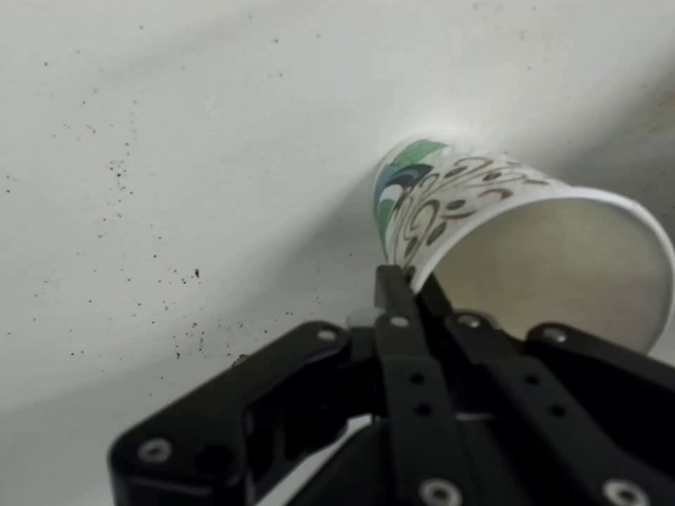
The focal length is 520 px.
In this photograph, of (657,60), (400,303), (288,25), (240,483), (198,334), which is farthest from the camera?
(198,334)

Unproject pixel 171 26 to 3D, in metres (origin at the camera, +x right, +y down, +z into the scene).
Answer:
(-0.068, -0.092, 0.207)

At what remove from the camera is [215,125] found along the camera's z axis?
0.748 ft

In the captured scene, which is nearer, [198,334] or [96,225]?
[96,225]

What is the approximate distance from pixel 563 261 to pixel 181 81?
0.169m

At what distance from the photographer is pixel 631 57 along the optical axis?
0.233 meters

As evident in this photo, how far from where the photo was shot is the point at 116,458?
82 mm

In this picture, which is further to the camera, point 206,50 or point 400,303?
point 206,50

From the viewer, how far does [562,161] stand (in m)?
0.255

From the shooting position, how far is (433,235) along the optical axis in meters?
0.156

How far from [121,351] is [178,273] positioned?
6.3 centimetres

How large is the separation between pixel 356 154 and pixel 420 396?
6.43 inches

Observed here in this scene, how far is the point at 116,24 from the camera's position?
20.4cm

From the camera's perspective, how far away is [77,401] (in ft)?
0.978

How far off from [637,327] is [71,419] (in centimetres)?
30.0

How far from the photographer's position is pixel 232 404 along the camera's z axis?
9.7 centimetres

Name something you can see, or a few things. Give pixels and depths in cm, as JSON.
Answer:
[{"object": "lone paper cup", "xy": [472, 176], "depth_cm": 16.9}]

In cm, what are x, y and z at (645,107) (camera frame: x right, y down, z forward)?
(14.1, -6.7, 24.5)
